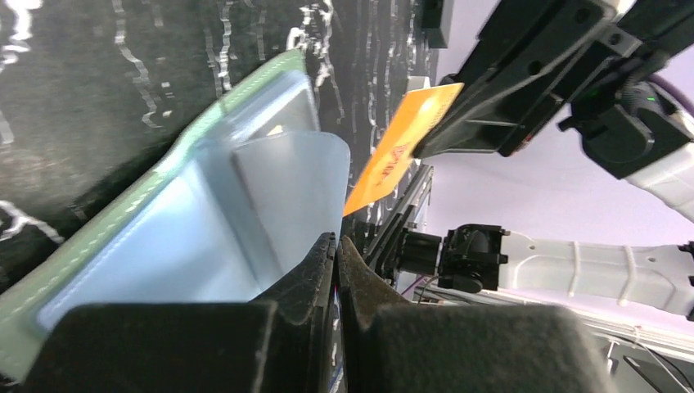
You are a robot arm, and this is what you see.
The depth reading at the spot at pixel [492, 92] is 20 centimeters.
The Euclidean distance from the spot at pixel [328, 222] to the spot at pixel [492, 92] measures 13 centimeters.
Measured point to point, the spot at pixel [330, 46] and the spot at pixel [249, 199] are 13 centimeters apart.
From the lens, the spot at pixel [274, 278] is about 18 centimeters away.
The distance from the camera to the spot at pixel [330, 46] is 22 centimeters.
